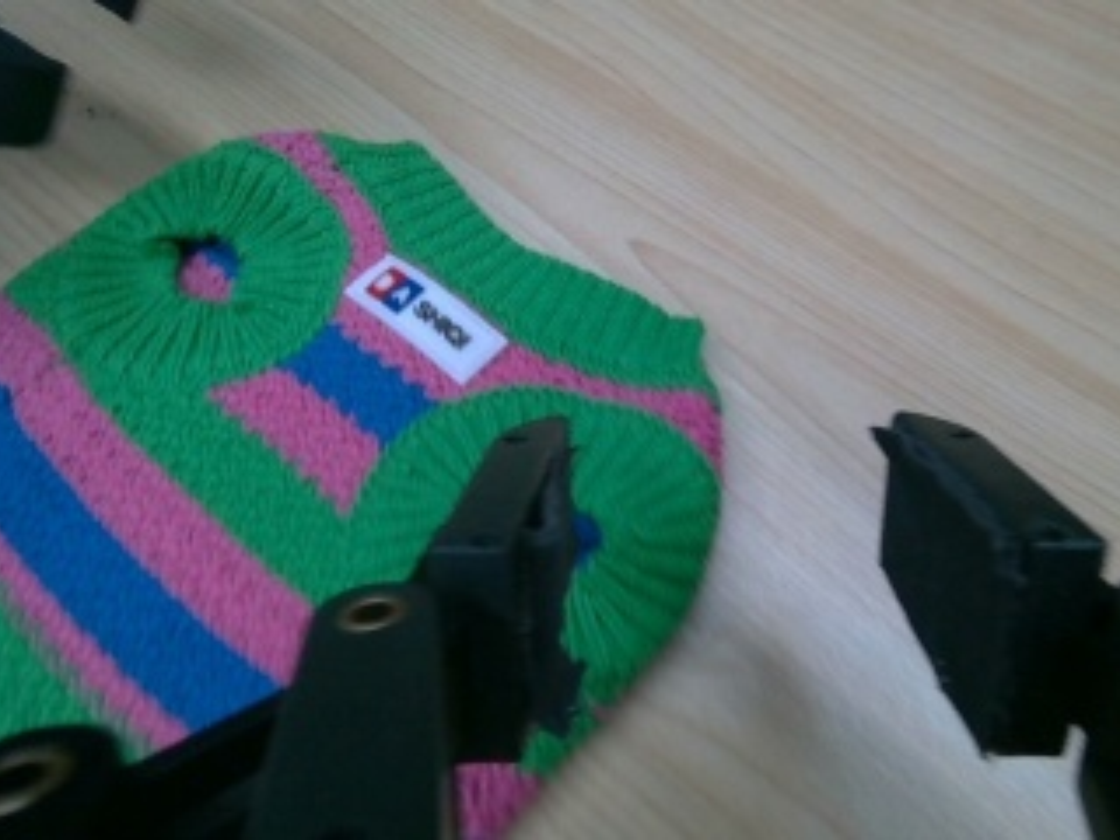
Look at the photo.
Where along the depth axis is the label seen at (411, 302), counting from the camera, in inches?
The depth is 6.7 inches.
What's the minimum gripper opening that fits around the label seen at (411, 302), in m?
0.014 metres, roughly.
